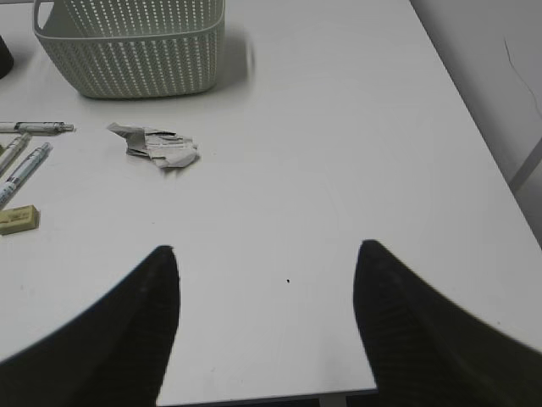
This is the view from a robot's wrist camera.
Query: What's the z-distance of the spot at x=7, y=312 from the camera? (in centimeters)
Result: Around 34.5 cm
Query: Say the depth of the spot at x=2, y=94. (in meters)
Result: Around 0.515 m
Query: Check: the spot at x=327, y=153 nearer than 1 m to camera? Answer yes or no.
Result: Yes
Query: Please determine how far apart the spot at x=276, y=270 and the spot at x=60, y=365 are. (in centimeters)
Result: Around 30.3 cm
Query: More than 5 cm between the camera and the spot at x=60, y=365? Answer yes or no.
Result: Yes
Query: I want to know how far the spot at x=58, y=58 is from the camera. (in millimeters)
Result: Around 451 mm
